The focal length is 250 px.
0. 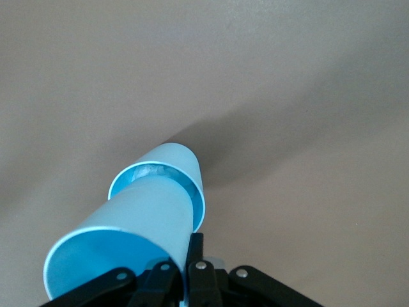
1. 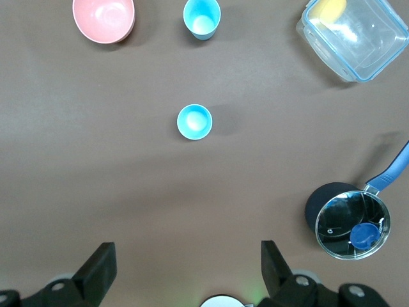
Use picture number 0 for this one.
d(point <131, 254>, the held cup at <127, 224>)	73 mm
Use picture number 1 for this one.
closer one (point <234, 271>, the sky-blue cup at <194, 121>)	the sky-blue cup at <194, 121>
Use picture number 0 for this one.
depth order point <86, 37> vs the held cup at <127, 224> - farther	point <86, 37>
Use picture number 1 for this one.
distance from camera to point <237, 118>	614 mm
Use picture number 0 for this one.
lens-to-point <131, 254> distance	178 mm
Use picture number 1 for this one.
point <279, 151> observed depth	625 mm
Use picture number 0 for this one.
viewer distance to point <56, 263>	132 mm
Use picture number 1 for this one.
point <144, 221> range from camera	672 mm
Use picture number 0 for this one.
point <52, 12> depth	219 mm
